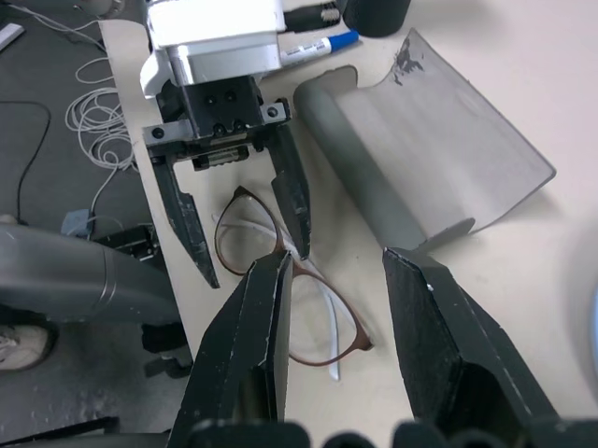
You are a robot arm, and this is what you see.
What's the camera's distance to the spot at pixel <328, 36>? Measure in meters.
0.315 meters
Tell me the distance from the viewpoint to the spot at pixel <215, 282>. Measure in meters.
0.181 meters
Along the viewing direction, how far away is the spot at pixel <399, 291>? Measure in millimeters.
89 millimeters
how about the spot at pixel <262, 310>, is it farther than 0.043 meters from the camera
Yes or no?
yes
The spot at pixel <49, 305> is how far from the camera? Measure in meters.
0.387 meters
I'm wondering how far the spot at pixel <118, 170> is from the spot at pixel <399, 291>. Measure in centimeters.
110.4 centimeters
